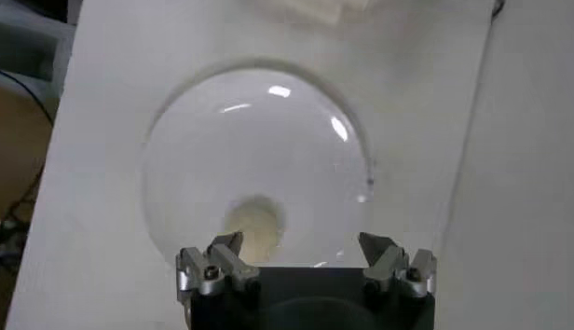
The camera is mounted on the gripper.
Along the viewing direction, how far away is the point at [263, 131]?
A. 11.0 inches B. 16.9 inches C. 7.2 inches

B. 16.9 inches

Please report the distance between the lens and the point at [135, 57].
A. 15.9 inches B. 74.9 inches C. 34.5 inches

A. 15.9 inches

Depth of the point at [141, 73] from the viewer?
A. 25.3 inches B. 15.9 inches

B. 15.9 inches

The point at [95, 207] — depth?
A. 71.2 inches B. 15.7 inches C. 7.4 inches D. 33.4 inches

B. 15.7 inches

For this image, determine the depth of the point at [31, 92].
A. 122.2 inches B. 78.6 inches C. 32.5 inches D. 50.6 inches

C. 32.5 inches

If I'm looking through this camera, how far away is the point at [528, 254]?
A. 13.9 inches B. 30.5 inches C. 6.4 inches D. 2.9 inches

A. 13.9 inches

how far the point at [31, 92] from the point at [263, 131]
A. 65.3 inches B. 31.0 inches

B. 31.0 inches

Distance between the point at [95, 207] and the point at [135, 57] please
A. 17.9 inches B. 8.1 inches C. 12.0 inches D. 5.4 inches

B. 8.1 inches

